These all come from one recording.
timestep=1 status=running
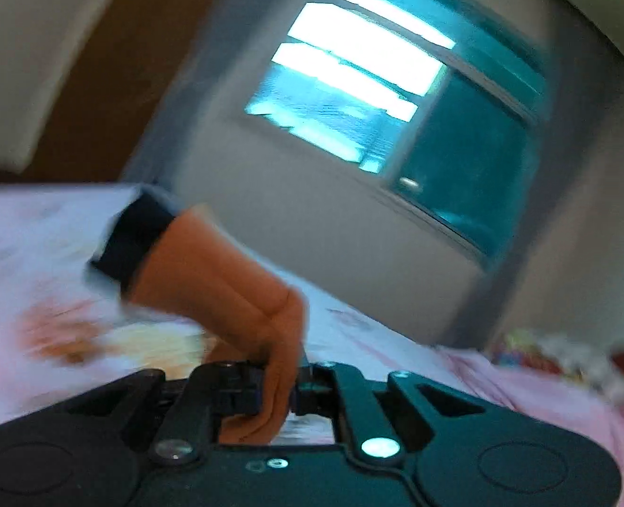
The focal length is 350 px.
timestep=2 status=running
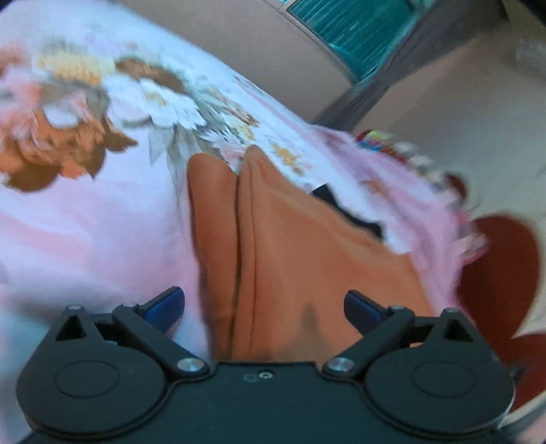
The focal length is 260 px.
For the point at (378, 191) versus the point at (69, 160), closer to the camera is the point at (69, 160).
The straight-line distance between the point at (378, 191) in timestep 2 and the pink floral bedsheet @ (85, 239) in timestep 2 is 0.80 m.
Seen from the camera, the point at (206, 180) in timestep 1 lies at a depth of 1.64 m.
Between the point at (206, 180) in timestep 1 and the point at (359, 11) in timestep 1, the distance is 1.28 m.
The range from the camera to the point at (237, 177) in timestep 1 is 1.65 m.
